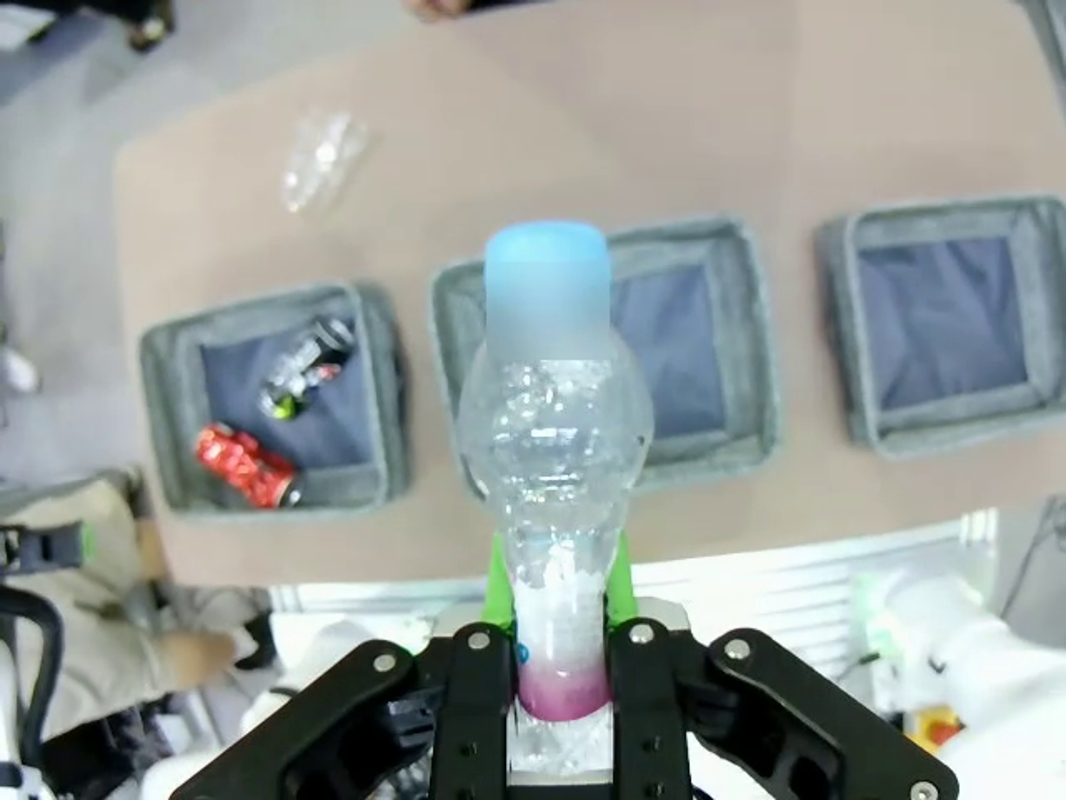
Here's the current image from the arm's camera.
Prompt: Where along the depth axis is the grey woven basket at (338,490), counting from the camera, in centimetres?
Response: Approx. 63.4 centimetres.

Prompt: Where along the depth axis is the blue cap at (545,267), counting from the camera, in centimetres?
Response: Approx. 12.1 centimetres.

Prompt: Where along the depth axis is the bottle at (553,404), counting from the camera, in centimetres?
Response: Approx. 11.3 centimetres.

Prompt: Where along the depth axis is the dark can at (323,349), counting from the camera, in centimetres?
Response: Approx. 57.7 centimetres.

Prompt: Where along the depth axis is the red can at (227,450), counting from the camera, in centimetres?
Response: Approx. 60.9 centimetres.

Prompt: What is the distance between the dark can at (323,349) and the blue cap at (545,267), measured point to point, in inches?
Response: Approx. 19.7 inches.

